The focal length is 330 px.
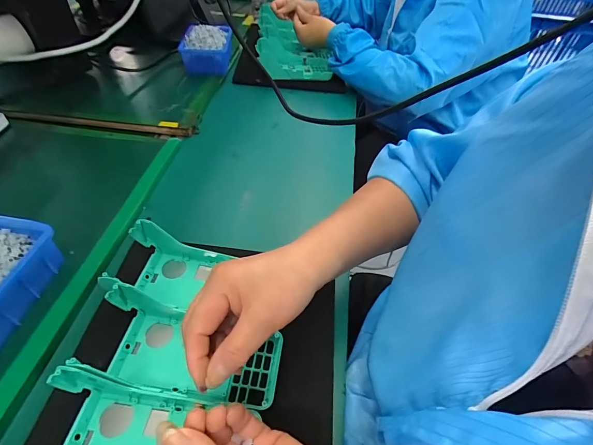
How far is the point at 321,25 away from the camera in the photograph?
75.6 centimetres

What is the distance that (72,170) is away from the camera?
1.716 feet

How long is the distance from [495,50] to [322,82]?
1.245ft

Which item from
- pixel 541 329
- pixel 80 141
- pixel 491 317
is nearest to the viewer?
pixel 541 329

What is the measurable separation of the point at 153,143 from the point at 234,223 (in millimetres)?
184

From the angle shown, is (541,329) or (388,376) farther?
(388,376)

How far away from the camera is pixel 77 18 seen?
80.2 cm

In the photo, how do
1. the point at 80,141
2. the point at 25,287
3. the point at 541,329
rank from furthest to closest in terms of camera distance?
the point at 80,141 → the point at 25,287 → the point at 541,329

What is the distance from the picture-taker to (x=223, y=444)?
22.8 centimetres

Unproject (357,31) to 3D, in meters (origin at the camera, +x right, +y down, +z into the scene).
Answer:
(0.129, -0.403, 0.696)

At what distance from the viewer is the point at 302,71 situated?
2.443ft

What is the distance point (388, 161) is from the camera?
1.168 ft

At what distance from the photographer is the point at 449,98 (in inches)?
30.09

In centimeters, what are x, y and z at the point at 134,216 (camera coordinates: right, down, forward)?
(-22.4, -0.9, 45.5)

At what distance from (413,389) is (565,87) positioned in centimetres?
20.9

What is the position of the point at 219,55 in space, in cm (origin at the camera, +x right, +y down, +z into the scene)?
(-15.8, -34.5, 67.8)

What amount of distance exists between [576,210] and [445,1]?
25.70 inches

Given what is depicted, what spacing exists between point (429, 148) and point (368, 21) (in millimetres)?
896

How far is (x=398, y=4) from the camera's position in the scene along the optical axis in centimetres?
83.6

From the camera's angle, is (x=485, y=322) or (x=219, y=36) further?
(x=219, y=36)

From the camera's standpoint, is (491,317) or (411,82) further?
(411,82)

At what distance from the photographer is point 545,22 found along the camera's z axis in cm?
101.5

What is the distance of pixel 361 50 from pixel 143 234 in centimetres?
56.7
